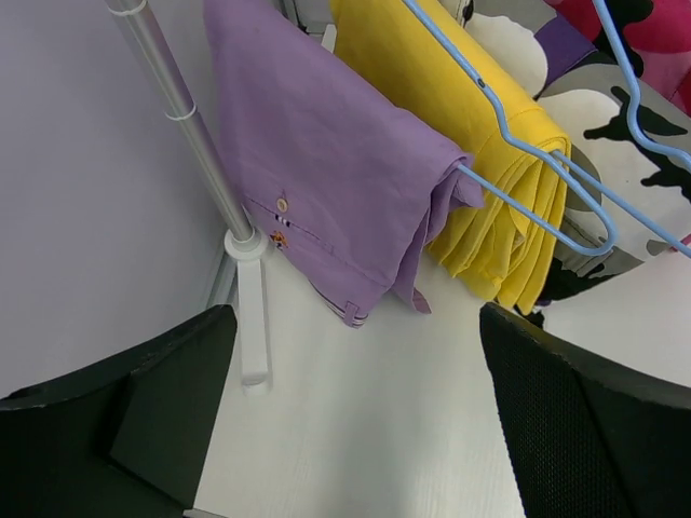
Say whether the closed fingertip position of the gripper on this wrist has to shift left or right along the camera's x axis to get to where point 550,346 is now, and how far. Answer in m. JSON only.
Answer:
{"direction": "right", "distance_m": 0.048}

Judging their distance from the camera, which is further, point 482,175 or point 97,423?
point 482,175

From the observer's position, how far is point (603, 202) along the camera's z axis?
0.305 meters

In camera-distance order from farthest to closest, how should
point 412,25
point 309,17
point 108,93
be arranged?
point 309,17
point 108,93
point 412,25

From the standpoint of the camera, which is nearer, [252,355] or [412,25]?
[412,25]

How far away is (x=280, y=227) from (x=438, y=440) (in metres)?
0.279

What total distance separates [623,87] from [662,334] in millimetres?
300

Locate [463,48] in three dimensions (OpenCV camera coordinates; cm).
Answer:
(8.0, -15.0, 29.7)

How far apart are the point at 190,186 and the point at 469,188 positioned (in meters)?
0.348

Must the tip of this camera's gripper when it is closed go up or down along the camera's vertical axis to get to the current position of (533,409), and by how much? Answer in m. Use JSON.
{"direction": "down", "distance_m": 0.018}

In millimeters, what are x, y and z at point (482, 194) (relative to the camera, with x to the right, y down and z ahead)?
(88, -43, 281)

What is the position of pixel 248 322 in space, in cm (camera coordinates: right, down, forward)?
(-11.9, 7.3, 49.2)

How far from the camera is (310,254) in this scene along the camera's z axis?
44.0 centimetres

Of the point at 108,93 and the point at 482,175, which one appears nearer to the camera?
the point at 482,175

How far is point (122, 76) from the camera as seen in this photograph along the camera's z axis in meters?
0.365

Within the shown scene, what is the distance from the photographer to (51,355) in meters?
0.334

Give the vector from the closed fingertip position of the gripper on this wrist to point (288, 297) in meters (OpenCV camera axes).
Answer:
(-0.077, 0.027, 0.365)

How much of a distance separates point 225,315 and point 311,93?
0.730 ft

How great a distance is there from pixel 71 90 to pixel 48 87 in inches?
0.81

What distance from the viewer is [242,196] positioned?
0.463m

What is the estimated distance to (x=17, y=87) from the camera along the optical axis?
0.278m

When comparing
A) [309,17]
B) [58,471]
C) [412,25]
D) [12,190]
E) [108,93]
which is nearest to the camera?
[58,471]

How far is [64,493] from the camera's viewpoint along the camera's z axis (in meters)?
0.068

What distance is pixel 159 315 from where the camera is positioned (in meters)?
0.469

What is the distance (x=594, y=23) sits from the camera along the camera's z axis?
13.66 inches

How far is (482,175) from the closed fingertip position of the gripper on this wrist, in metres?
0.186
